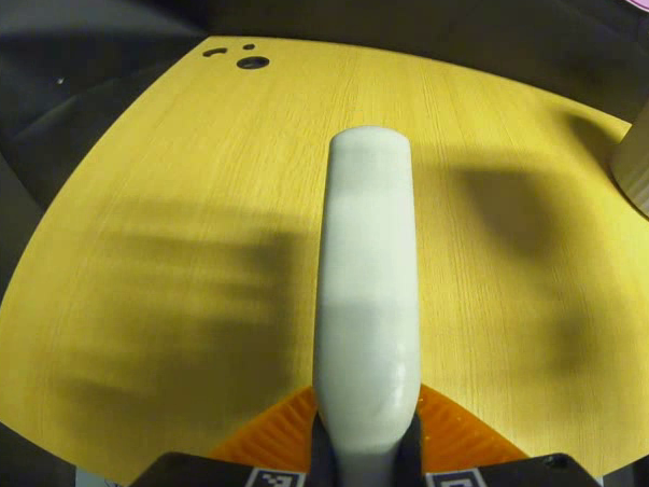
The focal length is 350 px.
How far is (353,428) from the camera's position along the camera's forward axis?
0.319 ft

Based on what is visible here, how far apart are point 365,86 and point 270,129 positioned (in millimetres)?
177

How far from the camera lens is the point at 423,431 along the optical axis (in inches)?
3.77

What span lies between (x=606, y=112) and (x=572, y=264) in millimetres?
514

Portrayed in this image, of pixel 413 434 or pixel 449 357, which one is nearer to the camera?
pixel 413 434

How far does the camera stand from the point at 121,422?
0.192m

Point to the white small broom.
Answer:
(367, 266)

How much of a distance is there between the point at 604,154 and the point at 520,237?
0.310m

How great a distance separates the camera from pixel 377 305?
0.112m

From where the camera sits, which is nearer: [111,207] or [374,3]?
[111,207]

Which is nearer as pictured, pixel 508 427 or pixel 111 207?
pixel 508 427

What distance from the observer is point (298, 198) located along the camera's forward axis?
317 millimetres

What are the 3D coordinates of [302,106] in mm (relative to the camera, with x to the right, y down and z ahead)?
(-31, -200, 411)

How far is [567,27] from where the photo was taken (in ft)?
1.152

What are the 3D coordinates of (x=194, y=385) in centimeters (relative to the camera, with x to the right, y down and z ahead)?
(-9.5, 11.5, 21.6)

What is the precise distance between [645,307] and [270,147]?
47.1cm

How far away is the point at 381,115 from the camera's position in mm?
406

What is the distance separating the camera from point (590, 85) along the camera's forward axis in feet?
1.463

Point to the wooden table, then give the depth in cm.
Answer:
(189, 192), 31.7 cm
